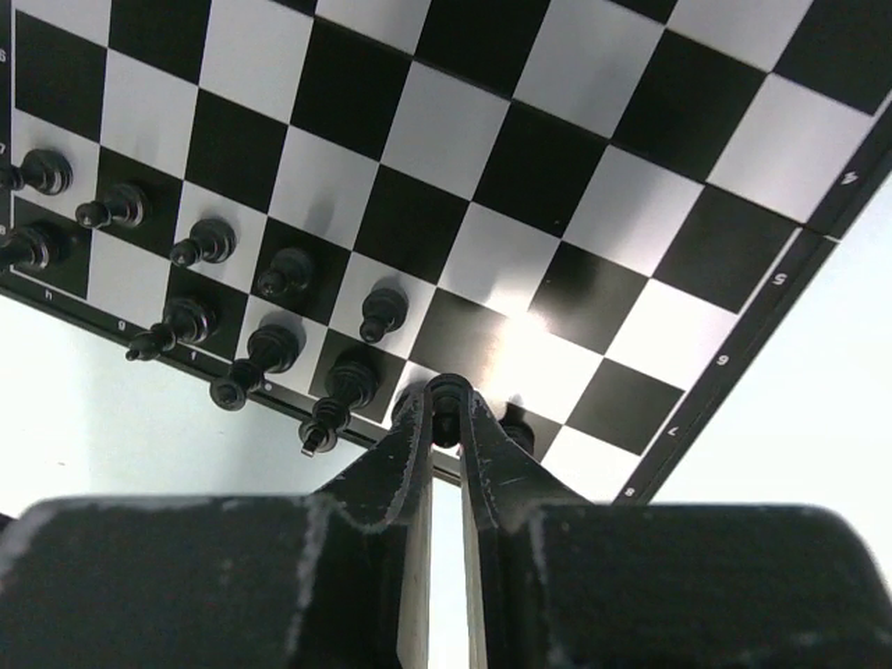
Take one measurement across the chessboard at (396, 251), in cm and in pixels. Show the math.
Actual span ≈ 25.9 cm
Opposite edges: (71, 251), (831, 251)
Span in pixels = 831 − 71 = 760 px
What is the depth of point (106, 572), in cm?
3.1
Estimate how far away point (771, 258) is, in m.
0.166
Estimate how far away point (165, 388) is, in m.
0.240
